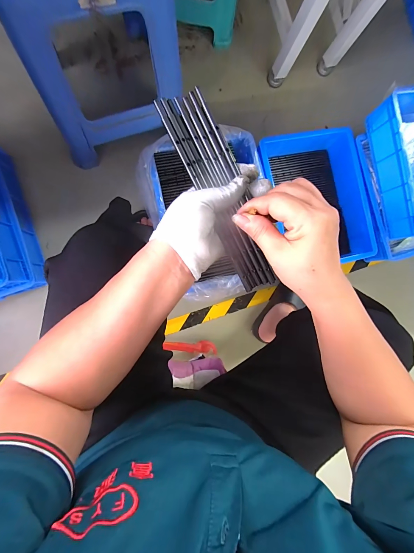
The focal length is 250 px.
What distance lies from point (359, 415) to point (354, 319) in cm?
13.1

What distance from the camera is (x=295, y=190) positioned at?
23.3 centimetres

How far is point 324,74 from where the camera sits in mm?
888

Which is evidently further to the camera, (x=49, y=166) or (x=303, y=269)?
(x=49, y=166)

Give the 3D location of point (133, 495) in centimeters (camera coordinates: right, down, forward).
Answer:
(-4.8, 14.4, 16.4)

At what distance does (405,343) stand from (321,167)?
2.333 feet

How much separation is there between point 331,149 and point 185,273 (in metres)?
0.854

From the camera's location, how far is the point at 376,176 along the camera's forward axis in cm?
77.5

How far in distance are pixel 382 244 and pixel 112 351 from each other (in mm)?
859

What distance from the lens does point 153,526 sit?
15.4 centimetres

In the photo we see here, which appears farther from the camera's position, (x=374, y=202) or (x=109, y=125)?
(x=374, y=202)

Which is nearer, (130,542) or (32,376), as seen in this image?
(130,542)

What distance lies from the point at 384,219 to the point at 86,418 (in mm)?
916

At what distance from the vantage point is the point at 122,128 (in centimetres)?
63.4

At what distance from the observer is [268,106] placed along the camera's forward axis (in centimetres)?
91.4

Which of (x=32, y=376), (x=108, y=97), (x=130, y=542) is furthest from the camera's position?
(x=108, y=97)

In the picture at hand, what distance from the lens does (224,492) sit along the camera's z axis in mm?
188

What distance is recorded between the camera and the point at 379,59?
1.151 meters

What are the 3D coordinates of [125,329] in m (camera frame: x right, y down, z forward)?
(-0.081, 0.053, 0.248)

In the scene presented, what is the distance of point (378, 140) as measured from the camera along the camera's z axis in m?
0.752

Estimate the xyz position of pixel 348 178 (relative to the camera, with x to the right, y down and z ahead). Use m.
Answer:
(0.468, -0.326, 0.815)

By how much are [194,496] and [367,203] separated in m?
0.881

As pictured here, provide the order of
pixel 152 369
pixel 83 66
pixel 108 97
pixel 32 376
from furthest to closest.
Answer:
1. pixel 108 97
2. pixel 83 66
3. pixel 152 369
4. pixel 32 376
